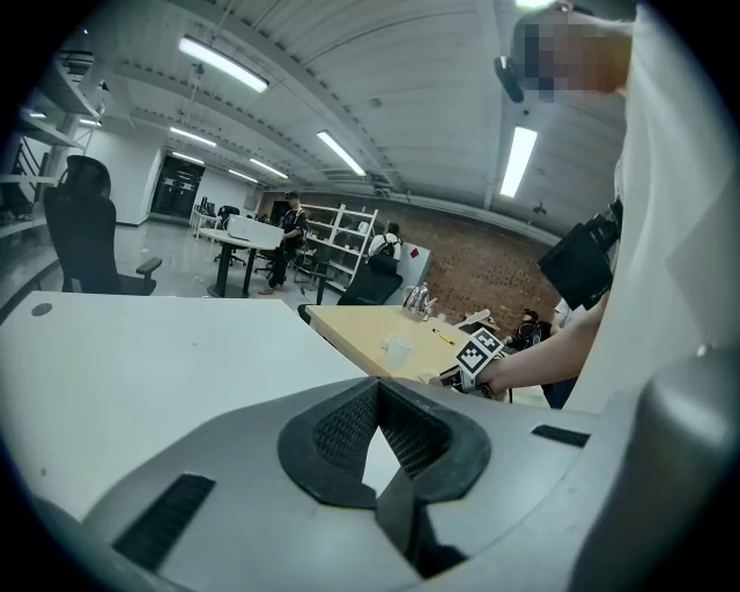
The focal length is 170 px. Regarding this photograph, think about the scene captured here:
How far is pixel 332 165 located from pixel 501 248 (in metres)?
4.185

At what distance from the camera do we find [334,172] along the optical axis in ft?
12.180

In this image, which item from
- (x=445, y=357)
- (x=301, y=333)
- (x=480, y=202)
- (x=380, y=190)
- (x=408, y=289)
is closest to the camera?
(x=301, y=333)

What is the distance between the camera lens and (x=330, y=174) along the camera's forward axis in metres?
3.762

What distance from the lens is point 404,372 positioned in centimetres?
45.3

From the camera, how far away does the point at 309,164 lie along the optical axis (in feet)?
11.309

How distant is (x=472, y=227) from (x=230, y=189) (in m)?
6.865

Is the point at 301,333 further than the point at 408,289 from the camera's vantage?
No

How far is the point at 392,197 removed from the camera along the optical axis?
3.694 m

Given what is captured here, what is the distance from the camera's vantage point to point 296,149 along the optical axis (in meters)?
3.035

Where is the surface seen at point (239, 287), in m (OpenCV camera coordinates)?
(-1.944, -0.093, 2.195)

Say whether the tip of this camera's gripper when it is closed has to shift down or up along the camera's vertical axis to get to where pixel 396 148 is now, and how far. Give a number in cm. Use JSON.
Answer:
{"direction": "up", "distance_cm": 244.7}

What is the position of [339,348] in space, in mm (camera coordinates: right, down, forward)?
(-110, 179, 549)

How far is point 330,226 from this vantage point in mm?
3949

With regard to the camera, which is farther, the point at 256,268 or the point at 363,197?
the point at 363,197

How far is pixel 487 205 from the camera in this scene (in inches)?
103.63

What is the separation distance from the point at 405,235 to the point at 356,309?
3271mm

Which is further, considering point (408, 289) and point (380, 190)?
point (380, 190)

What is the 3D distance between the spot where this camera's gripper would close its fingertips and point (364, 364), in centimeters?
40.5

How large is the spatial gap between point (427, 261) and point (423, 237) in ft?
2.707

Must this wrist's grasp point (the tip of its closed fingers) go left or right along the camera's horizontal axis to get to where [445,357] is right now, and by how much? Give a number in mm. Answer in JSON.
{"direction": "right", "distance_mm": 280}

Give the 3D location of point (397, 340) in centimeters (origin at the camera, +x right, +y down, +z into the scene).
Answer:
(6.9, 13.5, 48.9)

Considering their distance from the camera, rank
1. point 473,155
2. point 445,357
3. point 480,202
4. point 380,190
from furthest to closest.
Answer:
point 380,190
point 480,202
point 473,155
point 445,357

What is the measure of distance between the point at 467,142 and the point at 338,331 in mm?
2713

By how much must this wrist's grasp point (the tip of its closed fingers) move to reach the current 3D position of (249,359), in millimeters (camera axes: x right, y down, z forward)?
(-251, 75, 180)

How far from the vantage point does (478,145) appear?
1.621m

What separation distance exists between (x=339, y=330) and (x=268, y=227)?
6.576 feet
